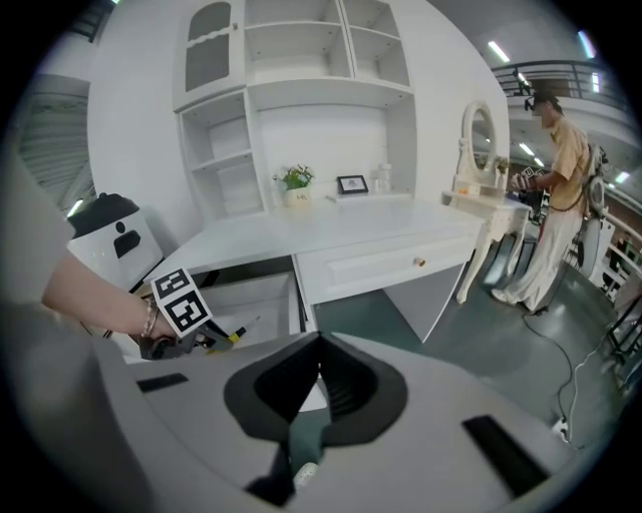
(1) Compute the norm of the vector from the screwdriver at (x=233, y=336) to the drawer at (x=255, y=296). Use cm. Roughly is fine. Write numbers in words.
Solution: fourteen centimetres
(2) Which of the drawer at (x=255, y=296) and the screwdriver at (x=233, y=336) is at the front, depth-wise?
Solution: the screwdriver
(3) the depth at point (x=355, y=277)? Use cm. Roughly is fine. Write numbers in words.
Solution: thirty-four centimetres
(4) Let me know the depth of point (x=218, y=143). Use cm. Roughly is fine. Write numbers in words.
Solution: fifty-six centimetres
(5) Give me the range from the camera to point (x=385, y=142). Use cm. Roughly is fine. Write numbers in words.
Solution: seventy-one centimetres
